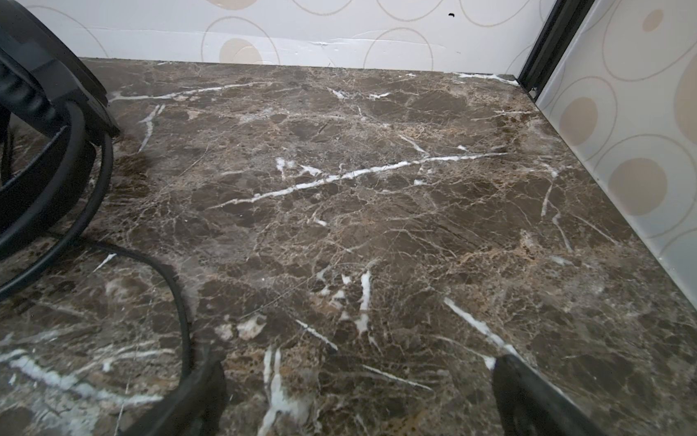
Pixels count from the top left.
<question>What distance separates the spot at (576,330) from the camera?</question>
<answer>Roughly 17.2 cm.</answer>
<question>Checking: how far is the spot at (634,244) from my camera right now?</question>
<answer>Roughly 21.2 cm.</answer>
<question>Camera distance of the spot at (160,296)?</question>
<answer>Roughly 17.9 cm.</answer>
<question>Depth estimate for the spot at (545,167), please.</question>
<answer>Roughly 26.2 cm.</answer>
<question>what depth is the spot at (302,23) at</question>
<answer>Roughly 36.2 cm.</answer>
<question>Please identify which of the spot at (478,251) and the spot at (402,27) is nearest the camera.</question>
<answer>The spot at (478,251).</answer>
